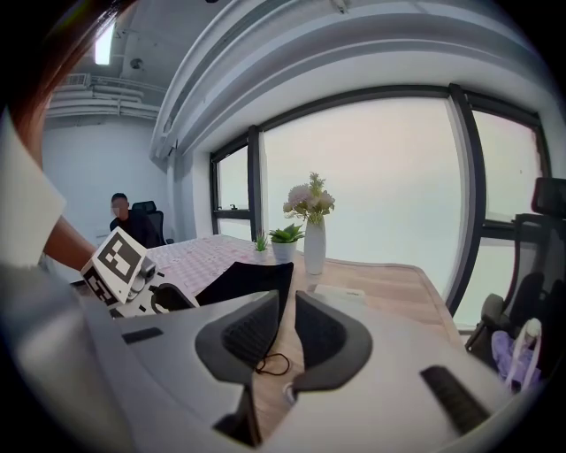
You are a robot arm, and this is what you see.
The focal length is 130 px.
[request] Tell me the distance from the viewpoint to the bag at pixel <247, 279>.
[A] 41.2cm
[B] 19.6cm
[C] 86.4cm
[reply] A
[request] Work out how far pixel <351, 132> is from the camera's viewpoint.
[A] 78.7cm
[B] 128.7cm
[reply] A
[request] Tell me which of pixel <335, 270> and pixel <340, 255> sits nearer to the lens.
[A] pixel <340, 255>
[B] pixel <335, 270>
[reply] B
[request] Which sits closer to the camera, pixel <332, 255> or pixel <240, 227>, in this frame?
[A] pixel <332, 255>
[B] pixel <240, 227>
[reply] A
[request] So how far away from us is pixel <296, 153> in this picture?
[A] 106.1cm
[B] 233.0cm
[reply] A
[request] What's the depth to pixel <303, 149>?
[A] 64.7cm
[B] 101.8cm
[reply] B
